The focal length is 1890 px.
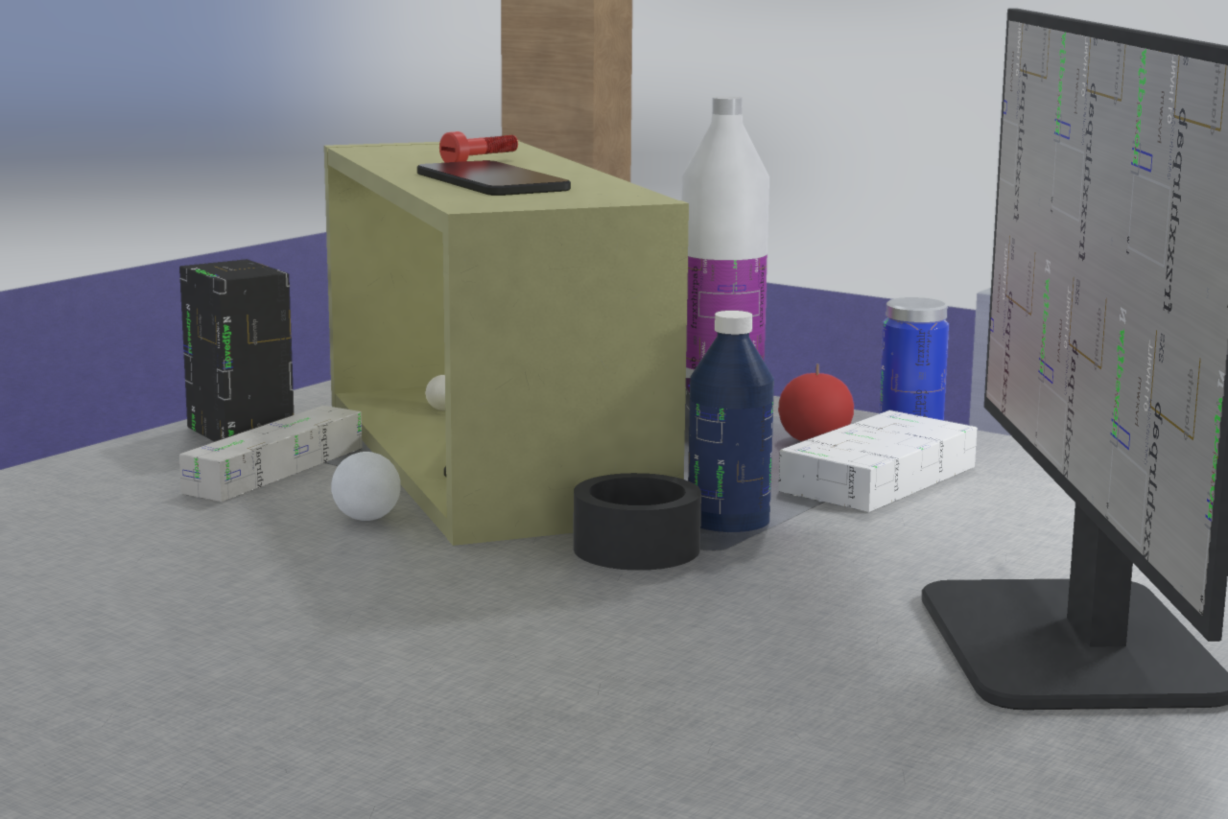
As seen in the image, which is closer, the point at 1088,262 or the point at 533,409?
the point at 1088,262

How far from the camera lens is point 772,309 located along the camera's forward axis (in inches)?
254.24

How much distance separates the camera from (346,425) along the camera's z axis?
1.743 m

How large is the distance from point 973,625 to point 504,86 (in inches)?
93.36

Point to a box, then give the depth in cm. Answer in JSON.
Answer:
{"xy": [270, 453], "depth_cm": 165.1}

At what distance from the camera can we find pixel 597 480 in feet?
4.943

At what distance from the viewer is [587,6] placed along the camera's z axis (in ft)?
11.057

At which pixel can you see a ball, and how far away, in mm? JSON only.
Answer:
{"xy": [366, 486], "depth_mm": 1529}

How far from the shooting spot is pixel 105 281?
22.467 ft

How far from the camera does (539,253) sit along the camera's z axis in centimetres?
146.4

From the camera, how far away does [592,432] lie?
4.973 ft

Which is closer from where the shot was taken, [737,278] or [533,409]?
[533,409]

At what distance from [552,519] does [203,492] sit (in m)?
0.313

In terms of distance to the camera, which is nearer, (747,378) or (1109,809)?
(1109,809)

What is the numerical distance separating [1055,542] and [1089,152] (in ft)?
1.305

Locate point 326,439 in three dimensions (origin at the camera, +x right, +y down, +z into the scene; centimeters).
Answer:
(-26.1, 2.7, 171.9)

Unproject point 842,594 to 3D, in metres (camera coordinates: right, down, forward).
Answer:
(0.169, 0.137, 1.399)

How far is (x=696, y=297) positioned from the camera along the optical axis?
189.7 centimetres

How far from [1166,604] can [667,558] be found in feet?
1.215
